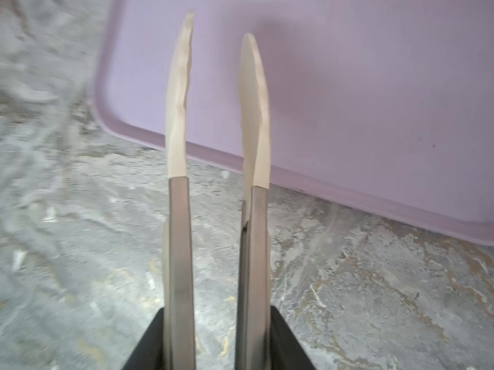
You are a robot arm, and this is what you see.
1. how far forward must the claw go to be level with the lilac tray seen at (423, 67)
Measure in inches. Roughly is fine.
4 in
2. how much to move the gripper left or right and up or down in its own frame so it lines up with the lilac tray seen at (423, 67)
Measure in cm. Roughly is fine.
right: 13 cm / up: 8 cm
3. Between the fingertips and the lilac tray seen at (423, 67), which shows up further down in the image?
the fingertips
